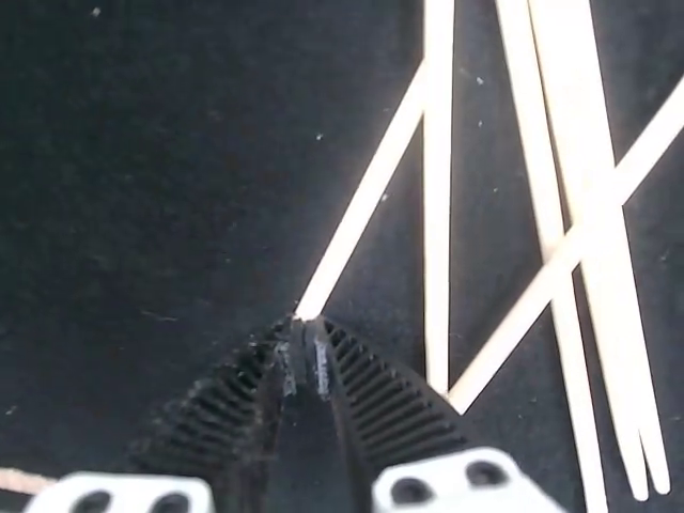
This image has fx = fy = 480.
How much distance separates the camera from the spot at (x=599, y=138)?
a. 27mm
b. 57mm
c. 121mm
c. 121mm
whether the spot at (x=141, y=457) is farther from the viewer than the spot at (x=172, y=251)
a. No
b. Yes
a. No
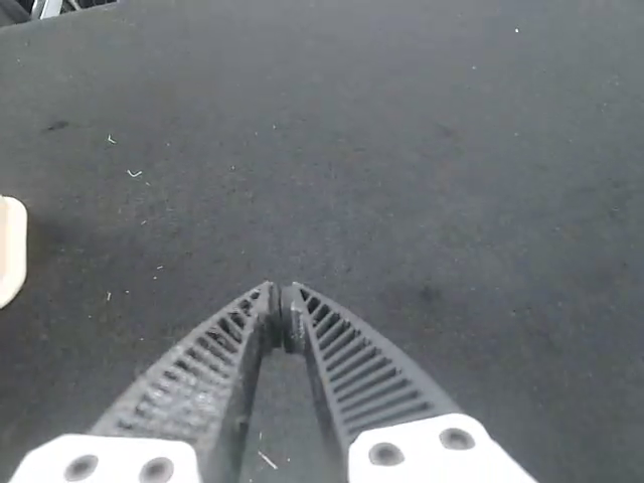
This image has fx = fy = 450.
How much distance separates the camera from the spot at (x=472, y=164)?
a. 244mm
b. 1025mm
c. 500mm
a. 244mm
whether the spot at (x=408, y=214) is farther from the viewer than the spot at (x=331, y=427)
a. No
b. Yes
b. Yes
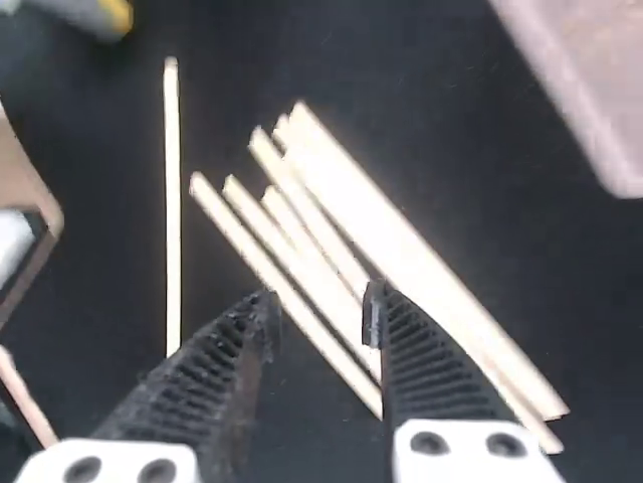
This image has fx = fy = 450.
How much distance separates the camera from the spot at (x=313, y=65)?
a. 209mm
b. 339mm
a. 209mm
